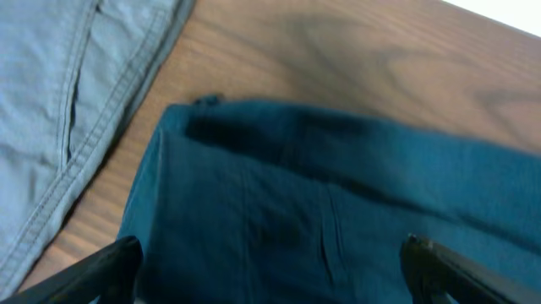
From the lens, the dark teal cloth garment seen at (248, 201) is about 22 centimeters away.
